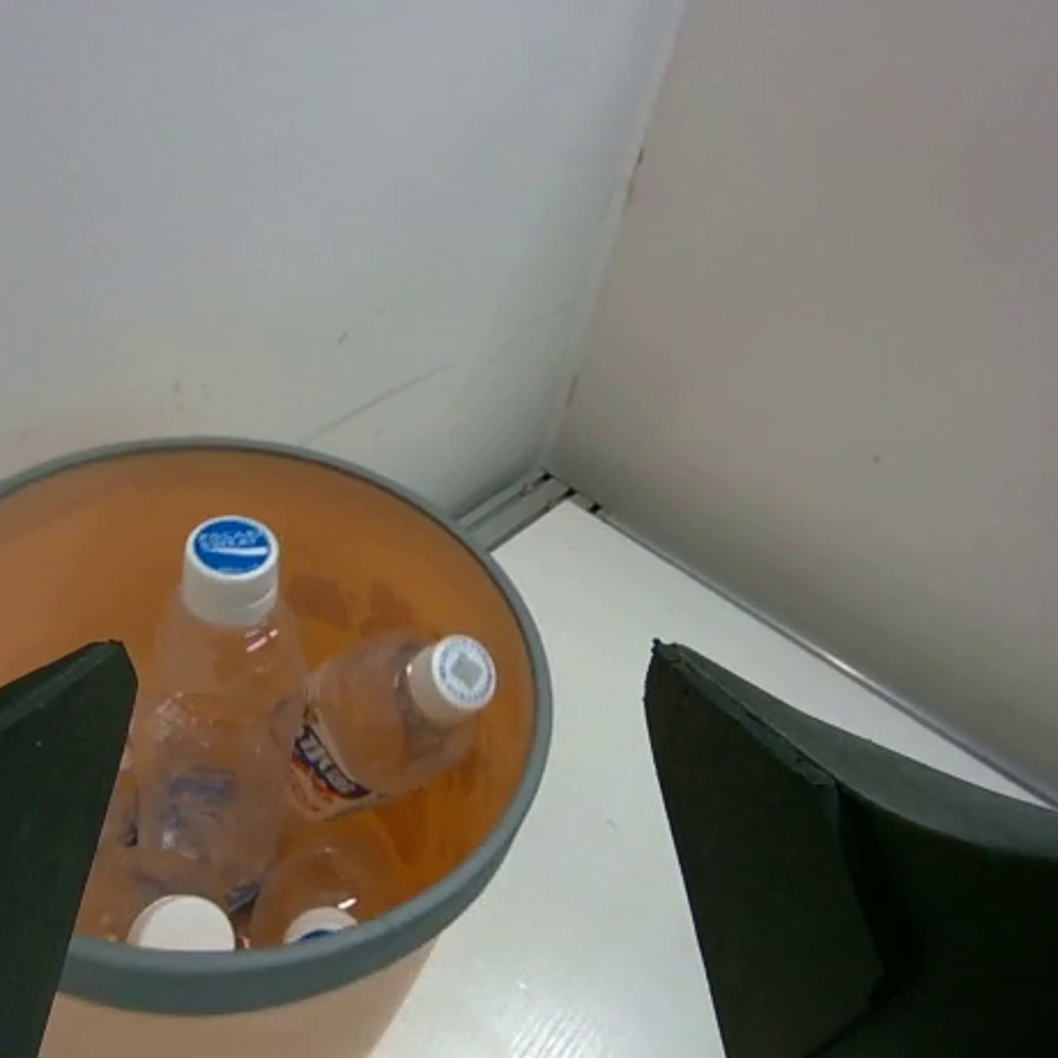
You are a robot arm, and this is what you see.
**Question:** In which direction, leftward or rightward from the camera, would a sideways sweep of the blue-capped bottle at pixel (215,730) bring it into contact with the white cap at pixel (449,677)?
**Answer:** Rightward

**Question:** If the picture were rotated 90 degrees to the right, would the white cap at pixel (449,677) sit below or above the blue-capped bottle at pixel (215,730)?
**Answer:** Below

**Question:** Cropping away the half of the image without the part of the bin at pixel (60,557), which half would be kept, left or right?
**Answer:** Left

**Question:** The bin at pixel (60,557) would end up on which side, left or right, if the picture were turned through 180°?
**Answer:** Right

